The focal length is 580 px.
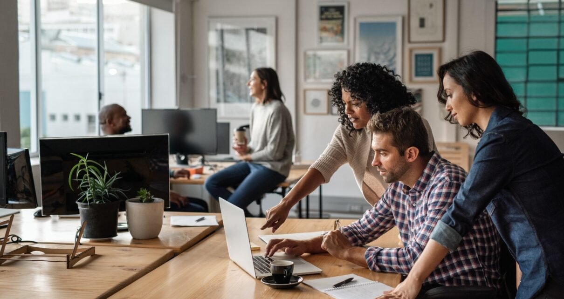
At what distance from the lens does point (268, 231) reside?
248 cm

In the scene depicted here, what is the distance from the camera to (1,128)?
12.6 ft

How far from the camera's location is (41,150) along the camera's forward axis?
2.34 meters

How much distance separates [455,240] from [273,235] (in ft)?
3.12

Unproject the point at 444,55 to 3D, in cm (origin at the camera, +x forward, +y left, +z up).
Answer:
(625, -174, 101)

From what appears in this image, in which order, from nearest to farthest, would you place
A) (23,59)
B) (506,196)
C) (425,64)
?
1. (506,196)
2. (23,59)
3. (425,64)

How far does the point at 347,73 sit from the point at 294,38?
13.4 ft

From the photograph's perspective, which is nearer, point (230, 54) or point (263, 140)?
point (263, 140)

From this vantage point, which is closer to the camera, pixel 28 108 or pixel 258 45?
pixel 28 108

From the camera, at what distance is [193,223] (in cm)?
259

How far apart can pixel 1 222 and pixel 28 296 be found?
0.84 m

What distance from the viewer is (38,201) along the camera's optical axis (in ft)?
13.3

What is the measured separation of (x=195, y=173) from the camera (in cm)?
488

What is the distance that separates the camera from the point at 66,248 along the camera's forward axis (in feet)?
6.73

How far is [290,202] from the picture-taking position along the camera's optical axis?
94.7 inches

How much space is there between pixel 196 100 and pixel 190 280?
528 cm

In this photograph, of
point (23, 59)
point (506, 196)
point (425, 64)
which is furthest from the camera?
point (425, 64)

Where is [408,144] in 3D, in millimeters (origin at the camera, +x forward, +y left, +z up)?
(1935, -420, 16)

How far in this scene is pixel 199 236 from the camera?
2373 millimetres

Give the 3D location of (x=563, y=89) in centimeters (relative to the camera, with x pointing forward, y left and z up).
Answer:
(617, -298, 64)

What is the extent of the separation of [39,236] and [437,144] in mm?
4760

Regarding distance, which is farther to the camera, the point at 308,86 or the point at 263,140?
the point at 308,86

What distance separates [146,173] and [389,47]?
4.38m
